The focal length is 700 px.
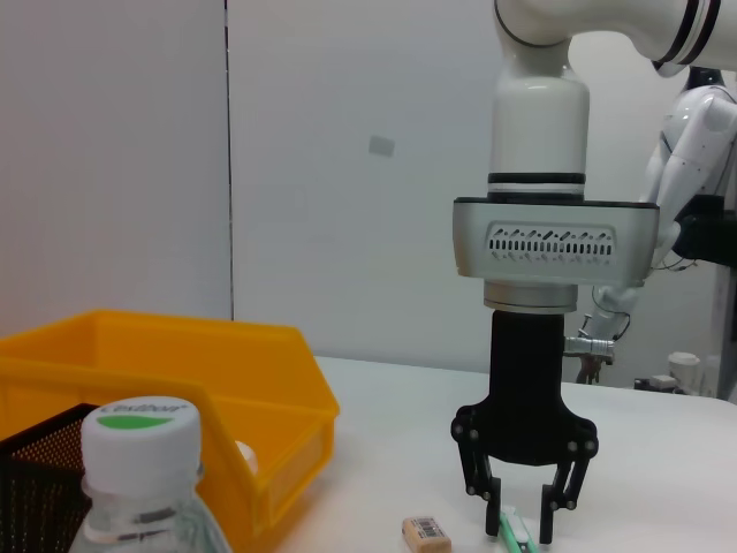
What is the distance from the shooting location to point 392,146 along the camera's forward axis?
834 millimetres

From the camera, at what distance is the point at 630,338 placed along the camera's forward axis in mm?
2475

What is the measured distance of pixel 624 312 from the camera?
1.925 m

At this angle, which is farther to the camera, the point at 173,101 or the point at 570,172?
the point at 173,101

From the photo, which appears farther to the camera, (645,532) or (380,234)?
(380,234)

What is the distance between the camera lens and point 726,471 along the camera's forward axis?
0.581m

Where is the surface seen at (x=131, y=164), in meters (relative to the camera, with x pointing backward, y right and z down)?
(-0.711, -0.230, -0.117)

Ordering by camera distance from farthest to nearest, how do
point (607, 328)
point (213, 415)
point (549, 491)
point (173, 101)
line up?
point (607, 328)
point (173, 101)
point (549, 491)
point (213, 415)

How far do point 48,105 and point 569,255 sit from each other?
450 mm

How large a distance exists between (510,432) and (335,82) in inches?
20.93

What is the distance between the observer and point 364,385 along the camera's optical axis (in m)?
0.781

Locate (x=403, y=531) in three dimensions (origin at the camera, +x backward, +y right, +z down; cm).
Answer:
(-46.9, 2.9, 16.8)

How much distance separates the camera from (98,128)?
0.662 m

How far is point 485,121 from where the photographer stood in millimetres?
798

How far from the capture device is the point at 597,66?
2.395 meters

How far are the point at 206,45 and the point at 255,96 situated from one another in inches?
3.16

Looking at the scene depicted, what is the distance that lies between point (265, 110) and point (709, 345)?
193.6 cm

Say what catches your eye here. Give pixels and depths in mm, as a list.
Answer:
- knife (515, 533): 454 mm
